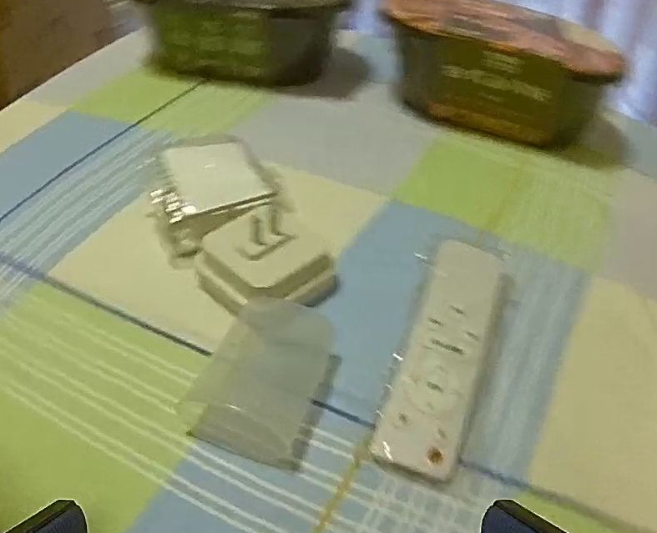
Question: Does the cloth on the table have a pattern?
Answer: Yes, it has a pattern of coloured squares and stripes.

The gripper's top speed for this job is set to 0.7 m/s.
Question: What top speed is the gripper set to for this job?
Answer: 0.7 m/s

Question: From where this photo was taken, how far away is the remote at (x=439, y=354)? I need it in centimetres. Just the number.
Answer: 30.4

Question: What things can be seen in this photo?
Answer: A white remote, a plug adapter with two prongs, a cloudy clear plastic piece, a white item in clear wrapping and two green tubs are on a patterned tablecloth.

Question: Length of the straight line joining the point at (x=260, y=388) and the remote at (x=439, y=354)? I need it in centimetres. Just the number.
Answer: 9.0

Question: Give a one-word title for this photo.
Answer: Tabletop

